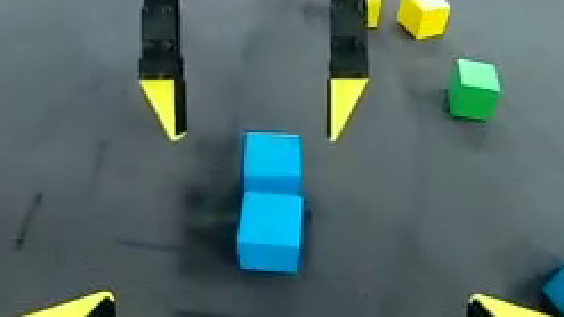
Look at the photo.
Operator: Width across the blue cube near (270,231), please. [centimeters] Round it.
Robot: That'd be about 3cm.
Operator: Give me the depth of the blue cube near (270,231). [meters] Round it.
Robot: Somewhere near 0.23m.
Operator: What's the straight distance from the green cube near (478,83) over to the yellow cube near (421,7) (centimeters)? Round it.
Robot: I'd say 9cm.
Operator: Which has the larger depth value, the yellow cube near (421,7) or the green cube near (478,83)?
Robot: The yellow cube is the farther one.
